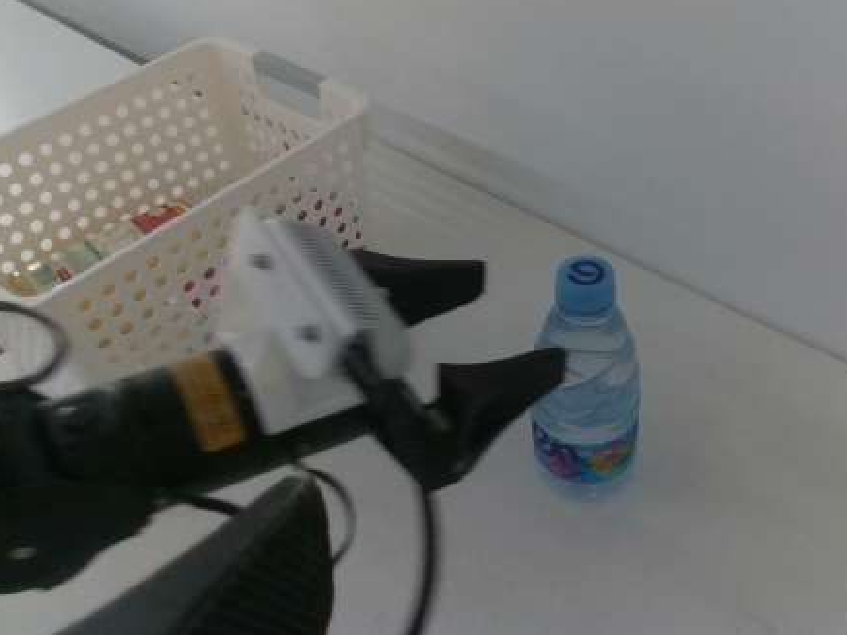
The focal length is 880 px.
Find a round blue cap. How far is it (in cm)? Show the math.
Pixel: (585, 272)
Edge pixels: (556, 285), (614, 285)
Apparent span = 614 − 556 = 58 px
True span ≈ 3.0 cm
Depth = focal length × true span / apparent span = 880 × 3.0 / 58 = 45.5 cm
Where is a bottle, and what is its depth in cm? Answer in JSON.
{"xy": [585, 418], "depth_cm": 49.0}
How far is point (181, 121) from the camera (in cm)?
69.4
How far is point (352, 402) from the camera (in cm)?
35.1
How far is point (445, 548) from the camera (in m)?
0.524
